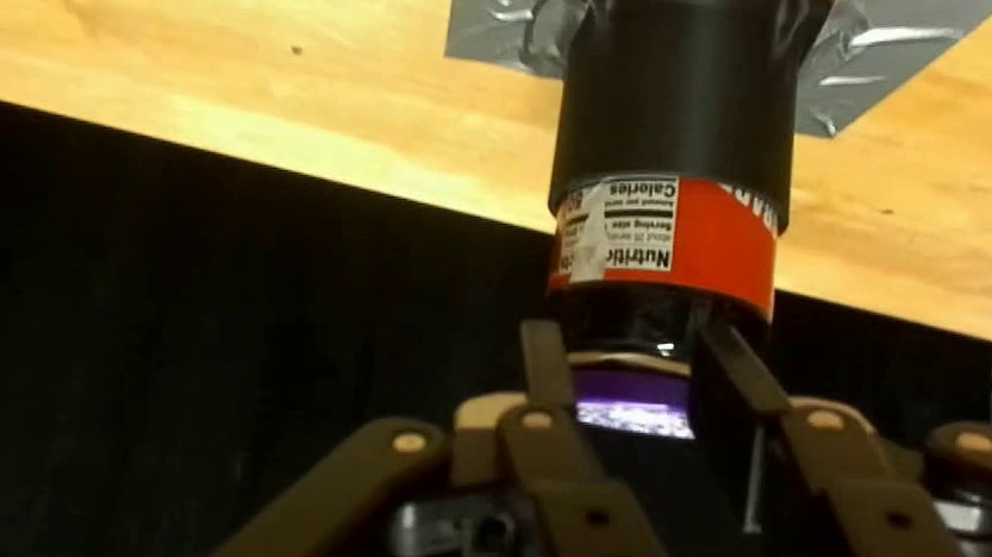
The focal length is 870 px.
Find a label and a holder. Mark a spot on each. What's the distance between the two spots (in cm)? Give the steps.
Label: pixel (729, 238), depth ≈ 26.0 cm
Holder: pixel (681, 102), depth ≈ 26.6 cm
Offset across the image ≈ 4.3 cm
Depth offset = 26.6 - 26.0 = 0.6 cm
Total distance = √(offset across the image² + depth offset²) = √(4.3² + 0.6²) = 4.3 cm
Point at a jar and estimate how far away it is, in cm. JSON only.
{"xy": [657, 305], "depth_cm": 25.3}
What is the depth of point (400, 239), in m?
0.713
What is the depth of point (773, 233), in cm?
27.7
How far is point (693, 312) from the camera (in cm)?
25.3
